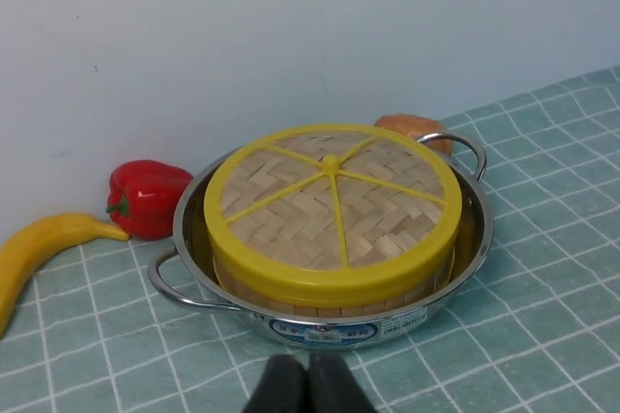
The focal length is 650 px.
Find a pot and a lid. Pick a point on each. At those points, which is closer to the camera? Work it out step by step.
Pot: pixel (308, 332), depth ≈ 48.3 cm
Lid: pixel (334, 195), depth ≈ 53.9 cm
Comparison: 48.3 < 53.9
Answer: pot
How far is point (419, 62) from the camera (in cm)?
73.9
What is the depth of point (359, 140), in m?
0.605
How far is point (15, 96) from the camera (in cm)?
56.7
